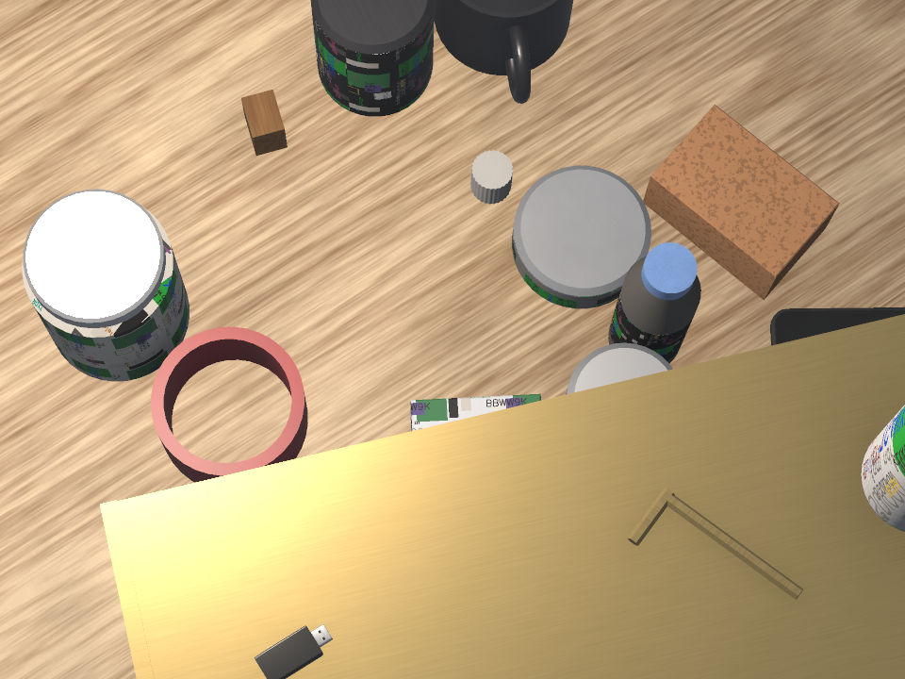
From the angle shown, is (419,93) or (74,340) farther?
(419,93)

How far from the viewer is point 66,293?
1.262 meters

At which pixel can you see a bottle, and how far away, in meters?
(657, 301), 1.270 meters

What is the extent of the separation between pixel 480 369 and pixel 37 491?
0.921 ft

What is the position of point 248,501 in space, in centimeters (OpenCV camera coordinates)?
(-9.4, 7.4, 102.8)

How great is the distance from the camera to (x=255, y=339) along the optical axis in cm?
133.8

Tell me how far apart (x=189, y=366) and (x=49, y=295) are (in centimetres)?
12.6

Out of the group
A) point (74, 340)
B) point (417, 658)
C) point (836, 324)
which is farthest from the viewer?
point (836, 324)

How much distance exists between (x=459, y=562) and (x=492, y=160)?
0.428m

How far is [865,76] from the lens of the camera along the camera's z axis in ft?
4.732

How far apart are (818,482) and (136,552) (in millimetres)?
316

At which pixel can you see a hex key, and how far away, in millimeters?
(714, 534), 1022 millimeters

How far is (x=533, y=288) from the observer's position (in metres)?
1.391

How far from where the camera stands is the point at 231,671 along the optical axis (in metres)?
1.006

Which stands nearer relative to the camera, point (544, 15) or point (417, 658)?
point (417, 658)

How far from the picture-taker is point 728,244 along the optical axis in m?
1.367

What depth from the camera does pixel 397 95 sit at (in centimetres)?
139.8

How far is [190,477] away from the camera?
53.26 inches

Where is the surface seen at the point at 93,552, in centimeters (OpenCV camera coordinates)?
(-21.6, 12.8, 135.0)
